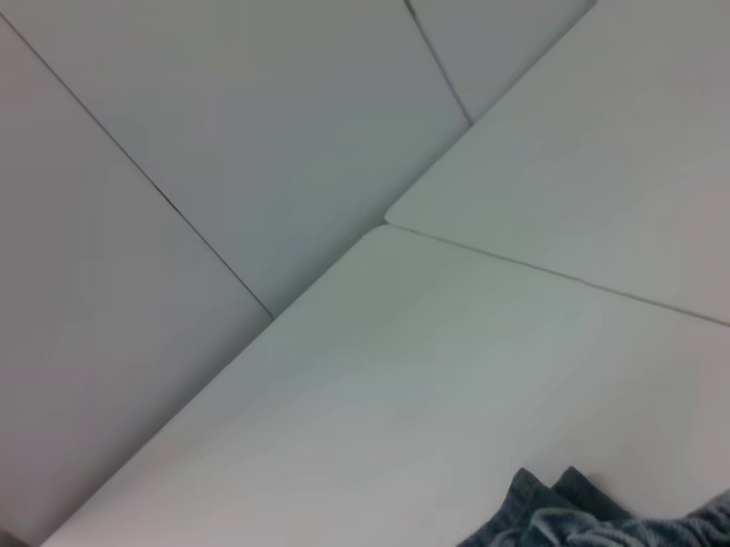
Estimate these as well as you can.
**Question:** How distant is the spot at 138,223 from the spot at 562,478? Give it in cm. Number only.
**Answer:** 54.4

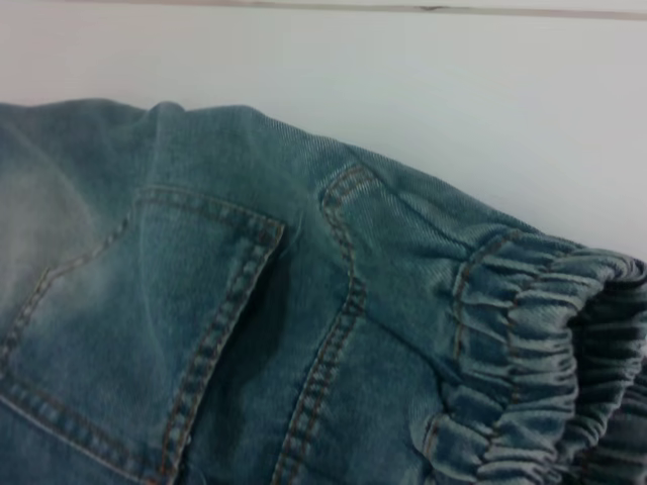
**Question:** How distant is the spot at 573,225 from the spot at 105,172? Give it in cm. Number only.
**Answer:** 22.0

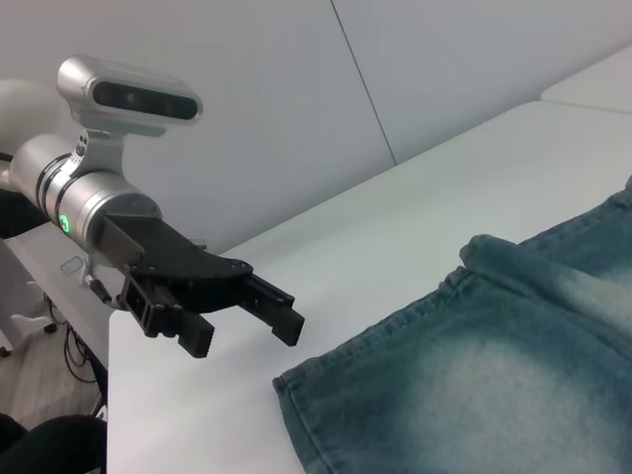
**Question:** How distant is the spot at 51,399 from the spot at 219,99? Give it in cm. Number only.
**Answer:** 212.6

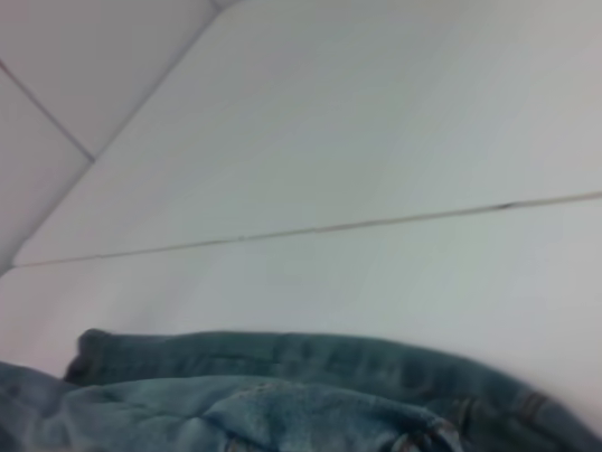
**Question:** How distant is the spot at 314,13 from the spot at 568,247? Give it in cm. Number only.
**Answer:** 65.8

